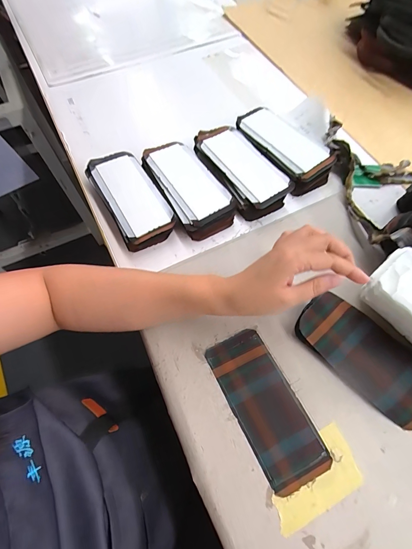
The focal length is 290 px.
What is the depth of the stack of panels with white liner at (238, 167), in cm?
45.1
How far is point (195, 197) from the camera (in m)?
0.417
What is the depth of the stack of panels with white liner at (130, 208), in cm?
42.9
